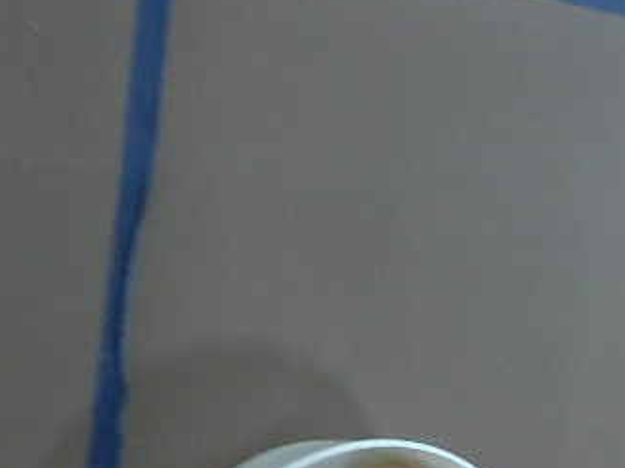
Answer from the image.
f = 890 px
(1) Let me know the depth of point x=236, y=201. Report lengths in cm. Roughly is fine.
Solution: 28 centimetres
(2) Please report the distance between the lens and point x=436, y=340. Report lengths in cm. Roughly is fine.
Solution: 31 centimetres
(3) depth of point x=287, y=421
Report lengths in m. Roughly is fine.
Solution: 0.29 metres
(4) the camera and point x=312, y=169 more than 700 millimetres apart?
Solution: no
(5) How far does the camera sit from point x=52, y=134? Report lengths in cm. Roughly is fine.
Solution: 26 centimetres
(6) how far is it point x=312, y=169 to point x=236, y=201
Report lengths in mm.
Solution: 28 millimetres
